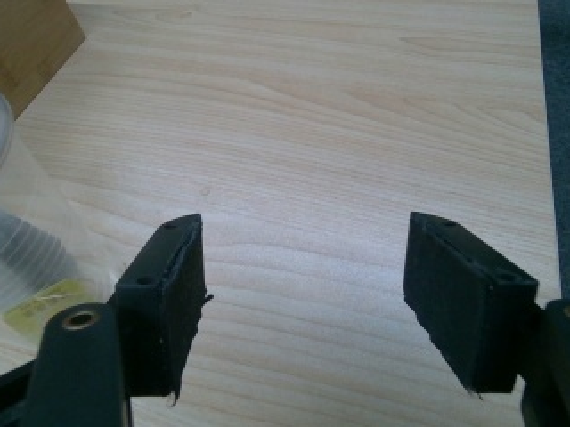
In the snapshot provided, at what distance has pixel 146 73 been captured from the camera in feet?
0.829

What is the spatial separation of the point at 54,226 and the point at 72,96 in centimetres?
16.0

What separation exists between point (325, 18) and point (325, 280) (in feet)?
0.632

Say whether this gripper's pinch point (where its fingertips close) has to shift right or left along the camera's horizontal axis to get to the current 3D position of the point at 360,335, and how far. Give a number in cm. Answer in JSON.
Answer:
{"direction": "right", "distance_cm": 2.5}

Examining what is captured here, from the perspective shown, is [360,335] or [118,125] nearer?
[360,335]

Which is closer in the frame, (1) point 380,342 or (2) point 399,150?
(1) point 380,342

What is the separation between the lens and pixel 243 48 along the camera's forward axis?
0.258 metres

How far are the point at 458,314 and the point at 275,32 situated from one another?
0.238 meters

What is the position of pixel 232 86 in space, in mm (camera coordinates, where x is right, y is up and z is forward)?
(-33, 79, 239)

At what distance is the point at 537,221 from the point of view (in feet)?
0.577

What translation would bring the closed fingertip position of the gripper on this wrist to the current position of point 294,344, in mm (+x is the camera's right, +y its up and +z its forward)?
(-1, -46, 42)

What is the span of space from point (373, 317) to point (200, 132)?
13.7 cm

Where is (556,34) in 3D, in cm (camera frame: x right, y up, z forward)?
(84.0, 55.5, 121.9)

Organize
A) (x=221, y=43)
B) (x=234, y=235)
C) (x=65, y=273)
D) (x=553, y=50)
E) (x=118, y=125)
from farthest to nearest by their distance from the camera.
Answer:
(x=553, y=50) > (x=221, y=43) > (x=118, y=125) > (x=234, y=235) > (x=65, y=273)

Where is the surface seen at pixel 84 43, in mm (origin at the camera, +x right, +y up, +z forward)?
(-147, 125, 278)

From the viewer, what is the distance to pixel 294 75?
23.9 cm

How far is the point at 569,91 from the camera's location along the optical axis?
1.087m

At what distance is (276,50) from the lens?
0.254m

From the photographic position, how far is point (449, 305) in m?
0.082

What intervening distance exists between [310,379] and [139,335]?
0.096 meters

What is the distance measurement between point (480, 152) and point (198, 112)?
156 mm

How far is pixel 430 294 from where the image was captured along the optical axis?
90mm

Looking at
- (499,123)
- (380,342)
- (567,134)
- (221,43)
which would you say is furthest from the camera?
(567,134)

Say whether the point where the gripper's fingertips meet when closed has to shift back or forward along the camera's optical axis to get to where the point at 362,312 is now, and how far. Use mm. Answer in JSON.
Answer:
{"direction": "forward", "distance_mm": 47}

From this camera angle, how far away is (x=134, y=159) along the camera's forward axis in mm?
213

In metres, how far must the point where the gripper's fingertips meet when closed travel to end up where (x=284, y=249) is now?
0.065

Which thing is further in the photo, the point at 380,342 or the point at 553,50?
the point at 553,50
